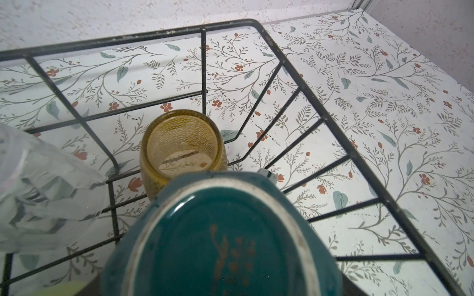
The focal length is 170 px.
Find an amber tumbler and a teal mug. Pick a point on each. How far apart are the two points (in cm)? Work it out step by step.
Amber tumbler: pixel (185, 131), depth ≈ 11.8 cm
Teal mug: pixel (262, 241), depth ≈ 6.0 cm
Offset across the image ≈ 5.9 cm
Depth offset = 11.8 - 6.0 = 5.8 cm
Straight-line distance = √(offset across the image² + depth offset²) = √(5.9² + 5.8²) = 8.3 cm
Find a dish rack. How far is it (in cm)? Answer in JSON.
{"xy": [27, 53], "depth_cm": 10.2}
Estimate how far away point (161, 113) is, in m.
0.24
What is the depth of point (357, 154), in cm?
9.6
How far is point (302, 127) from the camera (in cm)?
25.5
